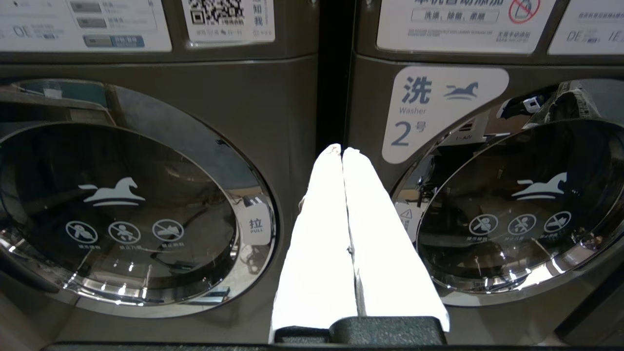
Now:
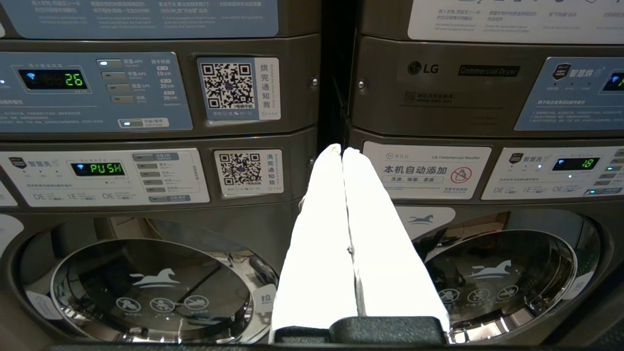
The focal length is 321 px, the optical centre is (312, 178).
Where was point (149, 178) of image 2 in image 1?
[81, 1]
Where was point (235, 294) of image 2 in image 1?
[216, 217]
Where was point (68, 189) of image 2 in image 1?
out of view
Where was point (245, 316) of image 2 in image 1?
[231, 254]
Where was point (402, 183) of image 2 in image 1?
[439, 22]
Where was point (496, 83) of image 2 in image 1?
out of view
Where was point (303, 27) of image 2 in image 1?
out of view
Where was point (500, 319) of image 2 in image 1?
[543, 262]
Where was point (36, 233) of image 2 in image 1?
out of view
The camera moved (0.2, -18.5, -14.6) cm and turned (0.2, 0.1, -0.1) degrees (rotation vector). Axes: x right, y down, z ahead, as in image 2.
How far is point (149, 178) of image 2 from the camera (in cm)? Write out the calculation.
Same point in image 1: (81, 1)
Lens distortion: small
With the camera's turn undone = (81, 1) rotated by (-0.2, -0.1, 0.1) degrees = (81, 2)
Shift in y = 2 - 178 = -176 px
Pixels from centre = 2 - 178 = -176 px
Depth = (focal length · move down - pixels from centre · move ahead) / shift = (321 · (-18.5) - (-176) · (-14.6)) / (-176) = (-5938.5 - 2569.6) / (-176) = -8508.1 / (-176) = 48.3 cm
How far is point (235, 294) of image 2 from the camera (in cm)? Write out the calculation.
Same point in image 1: (216, 217)
Lens distortion: small
With the camera's turn undone = (216, 217) rotated by (-0.2, -0.1, 0.1) degrees = (215, 218)
Shift in y = 218 - 294 = -76 px
Pixels from centre = 218 - 178 = 40 px
Depth = (focal length · move down - pixels from centre · move ahead) / shift = (321 · (-18.5) - 40 · (-14.6)) / (-76) = (-5938.5 - (-584)) / (-76) = -5354.5 / (-76) = 70.5 cm
